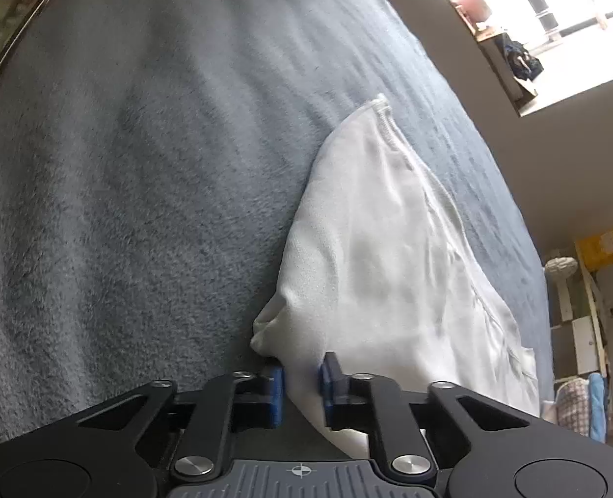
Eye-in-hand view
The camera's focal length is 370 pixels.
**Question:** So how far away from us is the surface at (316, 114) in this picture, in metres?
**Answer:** ~0.257 metres

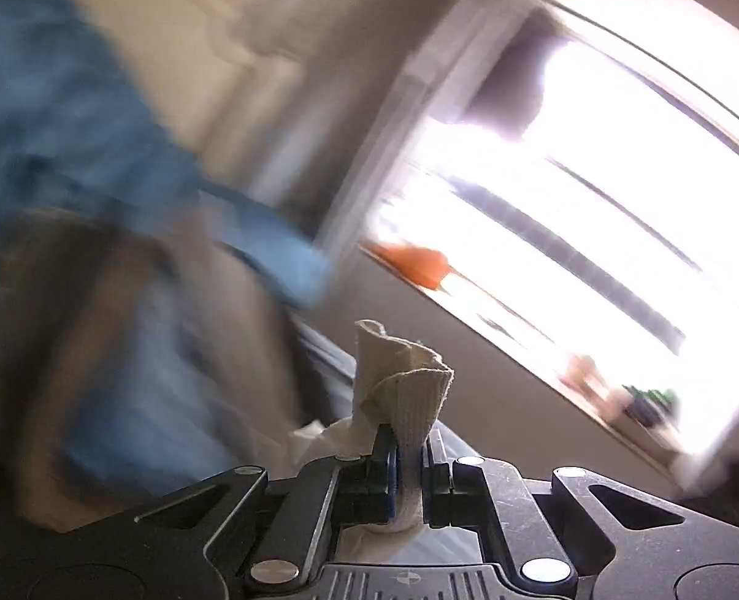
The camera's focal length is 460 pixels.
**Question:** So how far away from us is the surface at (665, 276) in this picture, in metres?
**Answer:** ~1.854 metres

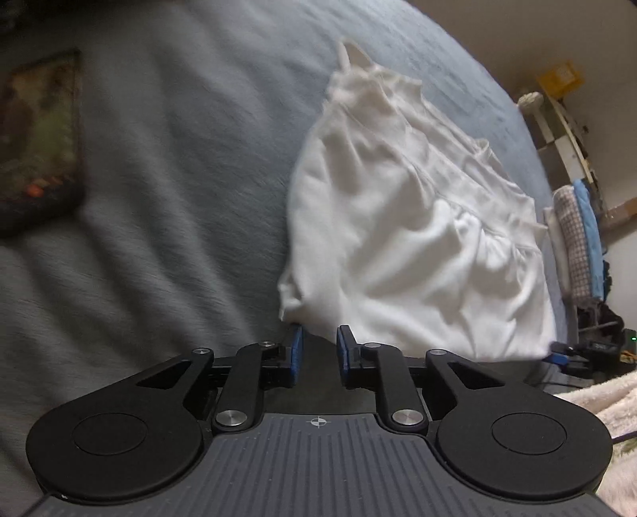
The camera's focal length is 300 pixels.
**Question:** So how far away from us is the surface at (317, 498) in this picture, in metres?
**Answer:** ~0.038 metres

